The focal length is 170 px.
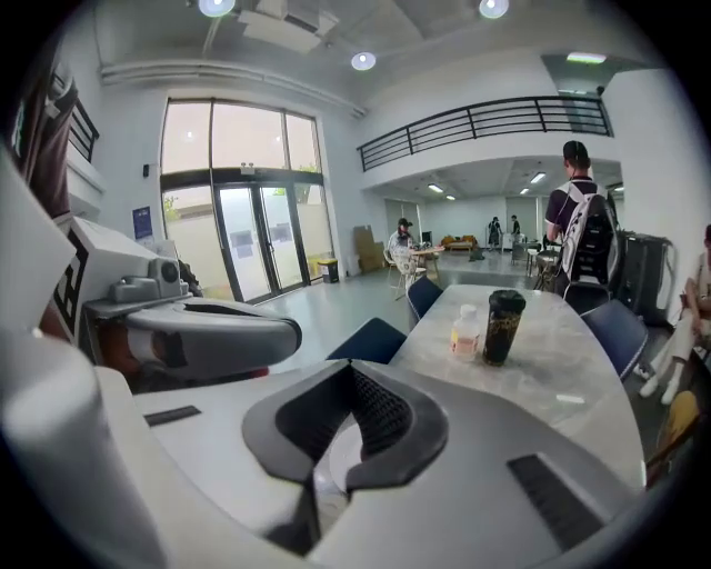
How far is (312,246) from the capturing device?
393.9cm

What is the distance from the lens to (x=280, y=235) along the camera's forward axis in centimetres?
334.9

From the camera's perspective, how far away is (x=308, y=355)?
1.676m

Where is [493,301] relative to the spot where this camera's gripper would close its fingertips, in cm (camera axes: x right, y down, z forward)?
(31.3, -0.9, 19.6)

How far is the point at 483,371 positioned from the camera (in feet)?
1.062

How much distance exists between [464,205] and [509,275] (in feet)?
14.675

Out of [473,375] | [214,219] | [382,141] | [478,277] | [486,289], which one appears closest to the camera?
[473,375]

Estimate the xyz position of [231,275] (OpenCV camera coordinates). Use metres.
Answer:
(-2.275, -0.122, 2.728)

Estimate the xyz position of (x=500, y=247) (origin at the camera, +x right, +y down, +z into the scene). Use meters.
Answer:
(6.012, -1.408, 5.517)

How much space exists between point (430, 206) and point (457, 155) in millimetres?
4798

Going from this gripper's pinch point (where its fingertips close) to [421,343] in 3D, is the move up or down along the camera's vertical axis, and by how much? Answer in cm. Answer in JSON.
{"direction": "down", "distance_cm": 14.1}

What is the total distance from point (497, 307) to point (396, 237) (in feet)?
8.706

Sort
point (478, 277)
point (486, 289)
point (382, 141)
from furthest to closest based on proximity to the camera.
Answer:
point (382, 141) → point (478, 277) → point (486, 289)

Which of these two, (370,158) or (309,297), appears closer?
(309,297)

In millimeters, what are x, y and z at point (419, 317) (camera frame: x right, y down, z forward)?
(262, 142, 636)

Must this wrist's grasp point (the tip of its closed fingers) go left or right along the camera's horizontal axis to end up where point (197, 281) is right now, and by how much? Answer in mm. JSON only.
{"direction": "left", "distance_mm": 2345}

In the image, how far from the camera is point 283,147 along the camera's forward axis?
9.800 ft

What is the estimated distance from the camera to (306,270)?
3.860m

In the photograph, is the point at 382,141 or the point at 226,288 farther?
the point at 382,141

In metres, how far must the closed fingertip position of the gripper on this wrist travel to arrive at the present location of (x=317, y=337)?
2.017

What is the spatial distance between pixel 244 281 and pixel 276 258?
2.618ft

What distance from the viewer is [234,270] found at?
2771 millimetres

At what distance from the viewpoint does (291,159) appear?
125.88 inches

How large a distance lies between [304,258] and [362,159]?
3.314 m

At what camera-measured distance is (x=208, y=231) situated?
7.722 feet

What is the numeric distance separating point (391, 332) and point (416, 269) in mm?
1784

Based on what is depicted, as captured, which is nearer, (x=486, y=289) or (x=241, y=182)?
(x=486, y=289)
